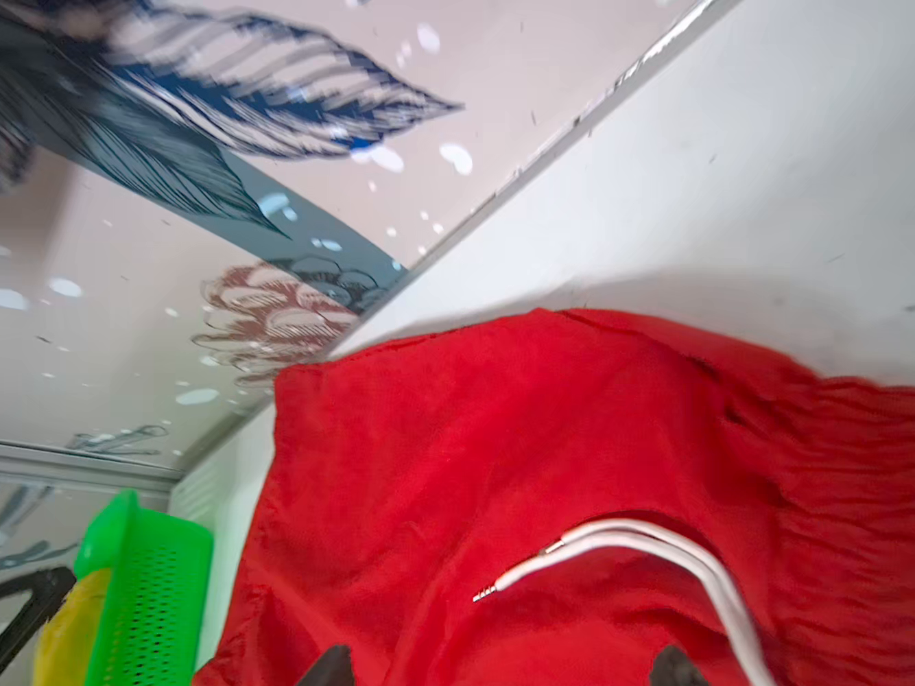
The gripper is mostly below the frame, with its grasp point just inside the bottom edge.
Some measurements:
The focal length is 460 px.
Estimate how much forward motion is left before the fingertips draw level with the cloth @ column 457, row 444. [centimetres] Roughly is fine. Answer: In the pointing direction, the distance still to close between the jaws and the cloth @ column 457, row 444 is 20 centimetres.
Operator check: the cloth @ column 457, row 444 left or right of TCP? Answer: With the gripper as reference, the cloth @ column 457, row 444 sits to the left.
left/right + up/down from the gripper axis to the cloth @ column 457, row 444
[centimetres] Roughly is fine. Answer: To line the gripper up with the cloth @ column 457, row 444 in its own frame, it should move 3 centimetres to the left and 7 centimetres down.
